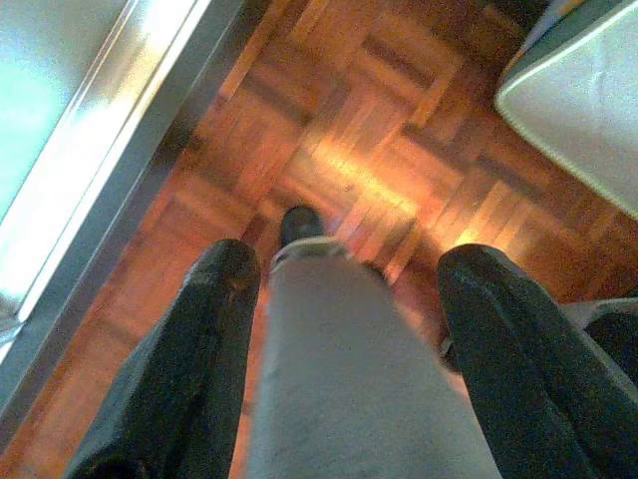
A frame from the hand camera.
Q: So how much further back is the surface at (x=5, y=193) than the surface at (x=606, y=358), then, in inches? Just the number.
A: 14.7
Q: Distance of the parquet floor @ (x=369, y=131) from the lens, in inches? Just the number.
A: 24.7
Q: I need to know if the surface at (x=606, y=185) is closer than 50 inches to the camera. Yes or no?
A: yes
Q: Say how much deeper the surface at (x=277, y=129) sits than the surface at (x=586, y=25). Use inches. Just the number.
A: 10.3
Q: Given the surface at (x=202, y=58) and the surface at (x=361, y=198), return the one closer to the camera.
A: surface at (x=202, y=58)
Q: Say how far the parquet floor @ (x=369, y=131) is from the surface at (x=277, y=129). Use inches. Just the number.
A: 5.6
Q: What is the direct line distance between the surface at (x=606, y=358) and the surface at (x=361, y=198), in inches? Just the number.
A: 22.9
